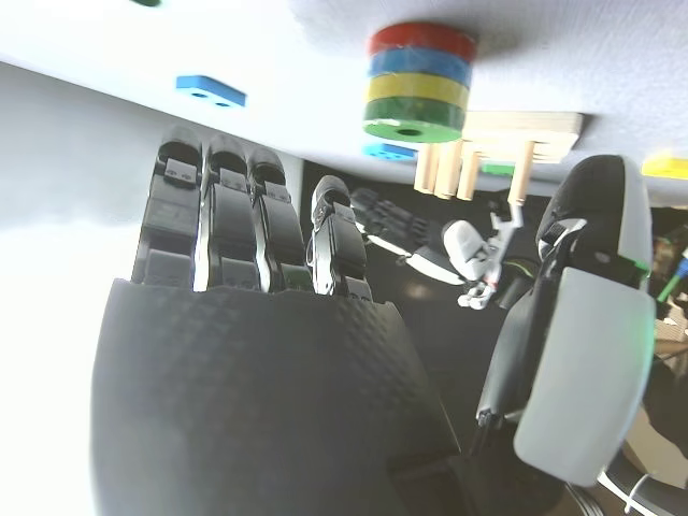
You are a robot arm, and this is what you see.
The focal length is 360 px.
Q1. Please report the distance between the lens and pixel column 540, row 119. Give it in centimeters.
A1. Approximately 21.1 cm.

